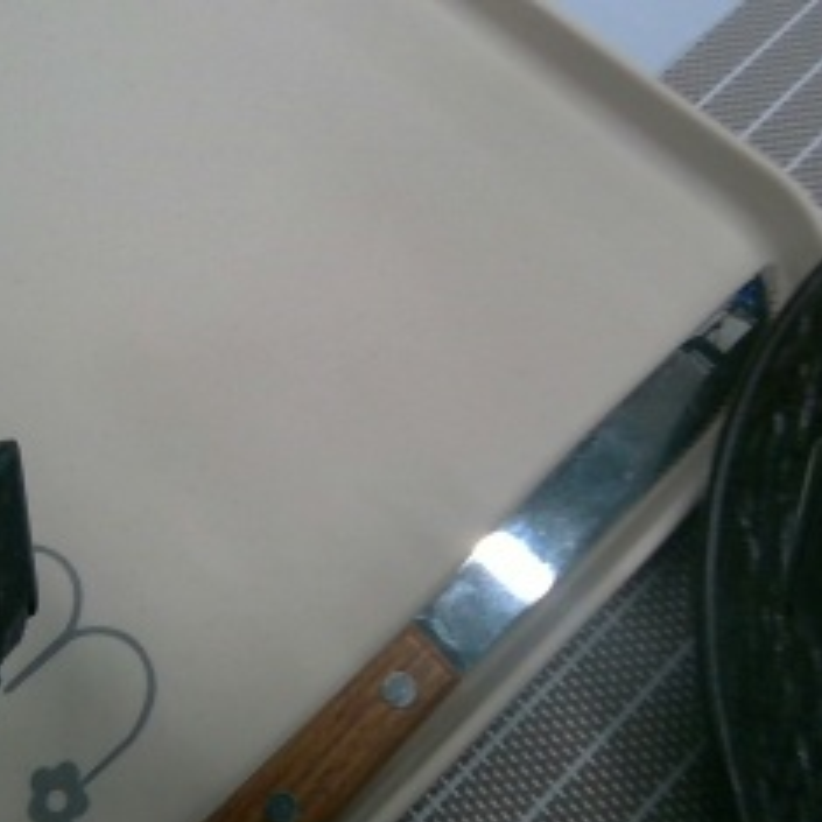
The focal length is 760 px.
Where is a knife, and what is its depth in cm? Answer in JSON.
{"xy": [313, 778], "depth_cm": 12.7}
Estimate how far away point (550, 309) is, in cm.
16.4
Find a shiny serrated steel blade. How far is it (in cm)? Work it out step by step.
Location: (540, 547)
Edge pixels: (582, 445), (636, 500)
Apparent size = sqrt((636 - 582)^2 + (500 - 445)^2) = 77 px
Physical size ≈ 1.5 cm
Distance from the camera = focal length * physical size / apparent size = 760 * 1.5 / 77 = 14.8 cm
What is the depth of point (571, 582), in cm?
13.9
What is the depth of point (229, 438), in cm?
15.7
